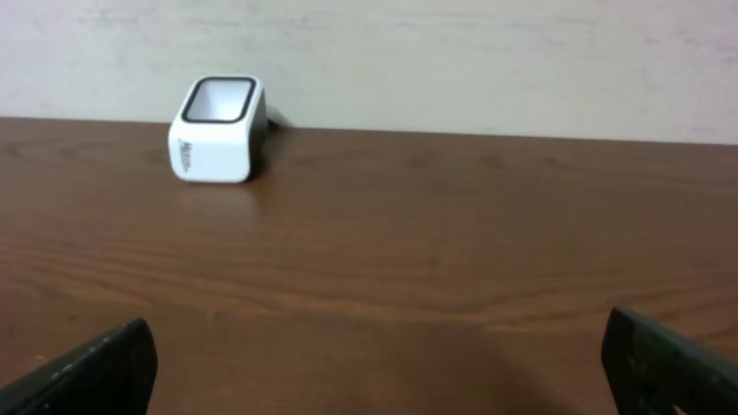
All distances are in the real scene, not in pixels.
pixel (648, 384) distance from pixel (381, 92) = 53.5 cm
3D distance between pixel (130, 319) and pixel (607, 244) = 40.0 cm
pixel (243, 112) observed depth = 48.2 cm
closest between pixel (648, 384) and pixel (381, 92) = pixel (648, 384)
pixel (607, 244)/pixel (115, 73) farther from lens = pixel (115, 73)
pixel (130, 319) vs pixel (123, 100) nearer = pixel (130, 319)
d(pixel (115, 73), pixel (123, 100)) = 3.9 cm
